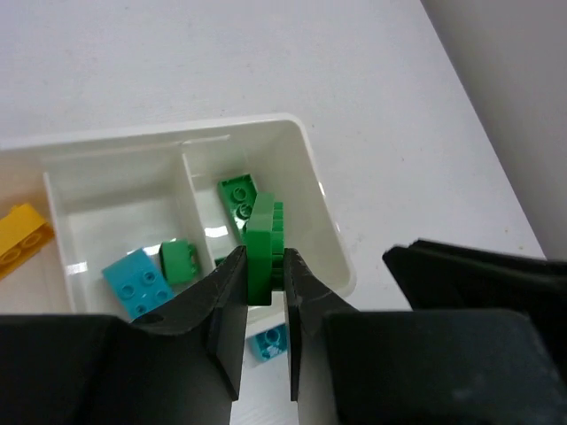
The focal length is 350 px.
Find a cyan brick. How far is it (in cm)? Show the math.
Pixel: (137, 283)
Edges: (117, 296), (159, 270)
Apparent size = sqrt((159 - 117)^2 + (296 - 270)^2) = 49 px
Real size ≈ 3.2 cm
Distance from the camera = focal length * real size / apparent size = 350 * 3.2 / 49 = 22.9 cm
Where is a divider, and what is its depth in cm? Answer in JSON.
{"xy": [191, 199], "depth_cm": 25.3}
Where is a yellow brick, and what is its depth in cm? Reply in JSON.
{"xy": [23, 235], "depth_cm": 22.6}
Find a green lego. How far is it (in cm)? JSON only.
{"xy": [237, 197], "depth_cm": 31.5}
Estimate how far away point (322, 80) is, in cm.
41.0
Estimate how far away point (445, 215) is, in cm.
42.7
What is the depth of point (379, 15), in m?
0.484
